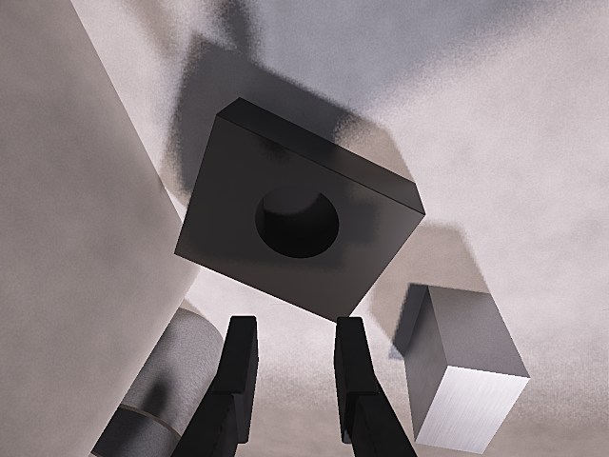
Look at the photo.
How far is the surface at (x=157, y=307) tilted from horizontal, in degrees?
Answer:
90 degrees
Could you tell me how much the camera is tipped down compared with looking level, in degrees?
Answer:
58 degrees
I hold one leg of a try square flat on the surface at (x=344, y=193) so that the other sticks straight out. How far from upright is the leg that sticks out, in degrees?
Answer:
0 degrees
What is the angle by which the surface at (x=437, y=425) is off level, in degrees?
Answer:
0 degrees
